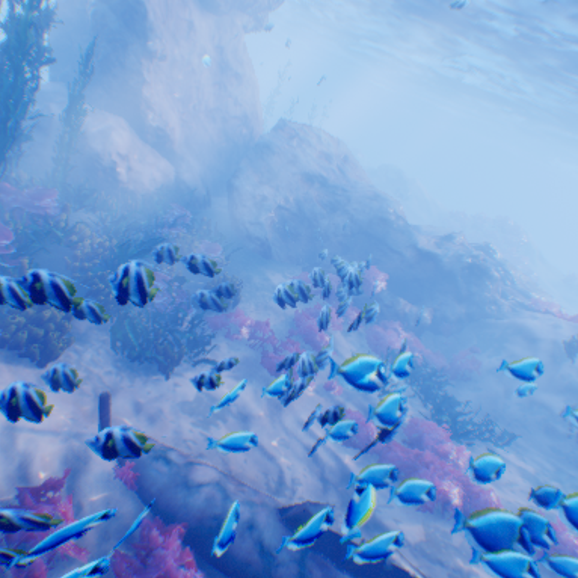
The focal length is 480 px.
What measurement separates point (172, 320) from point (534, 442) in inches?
448

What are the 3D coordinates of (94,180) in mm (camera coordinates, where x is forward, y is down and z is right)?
(16365, -3730, -6603)

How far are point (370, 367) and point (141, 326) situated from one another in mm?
7193

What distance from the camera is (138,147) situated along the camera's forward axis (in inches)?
689

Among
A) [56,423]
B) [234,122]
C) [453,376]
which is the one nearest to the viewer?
[56,423]

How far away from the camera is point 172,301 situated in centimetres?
1319

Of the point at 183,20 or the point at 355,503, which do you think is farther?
the point at 183,20

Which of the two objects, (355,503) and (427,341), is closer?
(355,503)

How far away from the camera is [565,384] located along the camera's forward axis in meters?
16.0

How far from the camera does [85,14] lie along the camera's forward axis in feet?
54.0

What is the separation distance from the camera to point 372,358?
19.6 ft

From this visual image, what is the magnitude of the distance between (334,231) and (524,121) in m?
34.6

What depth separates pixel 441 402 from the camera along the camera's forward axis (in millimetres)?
14286

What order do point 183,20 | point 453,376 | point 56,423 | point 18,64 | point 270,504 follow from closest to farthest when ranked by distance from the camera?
point 270,504 < point 56,423 < point 18,64 < point 453,376 < point 183,20

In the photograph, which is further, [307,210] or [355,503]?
[307,210]

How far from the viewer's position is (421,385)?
1533 centimetres

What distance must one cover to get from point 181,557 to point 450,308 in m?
14.5

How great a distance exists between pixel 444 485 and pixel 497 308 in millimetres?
11352

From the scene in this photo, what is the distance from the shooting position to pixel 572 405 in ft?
49.5

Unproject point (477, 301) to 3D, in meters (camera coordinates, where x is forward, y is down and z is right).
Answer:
(19.24, 0.44, 7.56)

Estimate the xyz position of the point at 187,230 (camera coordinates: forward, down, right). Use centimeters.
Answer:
(1705, -212, -356)

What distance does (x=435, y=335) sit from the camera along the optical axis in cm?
1865

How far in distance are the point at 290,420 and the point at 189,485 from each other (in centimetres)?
380
